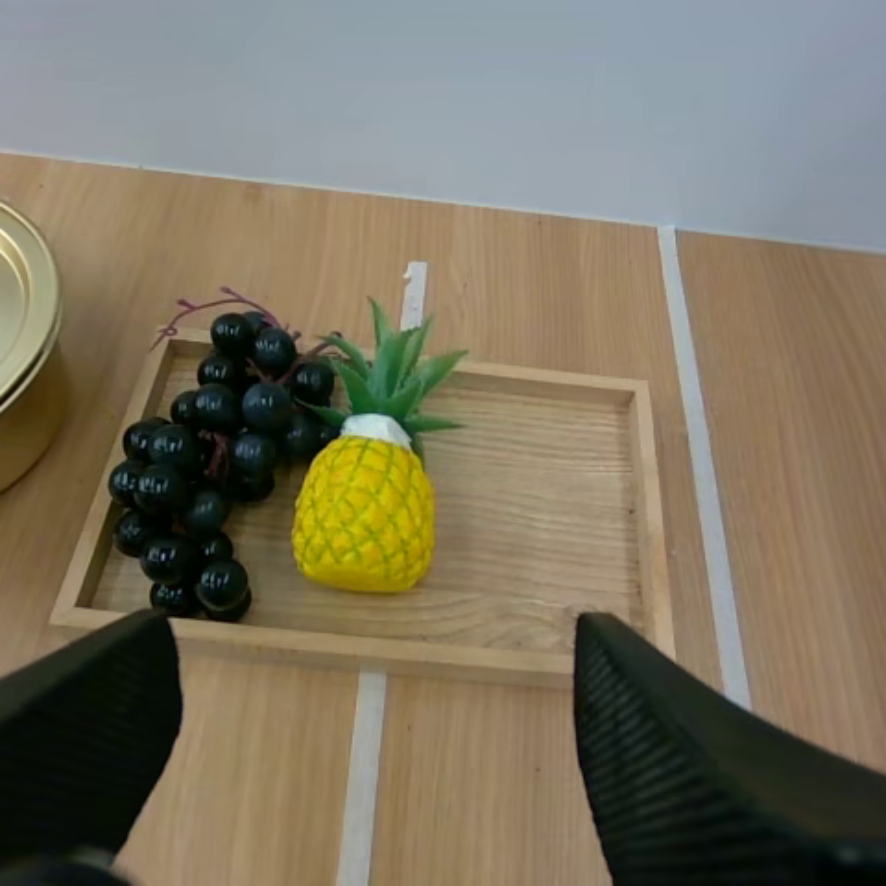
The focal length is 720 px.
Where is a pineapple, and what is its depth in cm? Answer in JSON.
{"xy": [364, 526], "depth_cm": 28.1}
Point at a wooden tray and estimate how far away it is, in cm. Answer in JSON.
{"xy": [549, 502], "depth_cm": 35.6}
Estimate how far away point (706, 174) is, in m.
0.447
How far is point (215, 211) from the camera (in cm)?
45.0
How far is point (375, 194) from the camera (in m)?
0.472
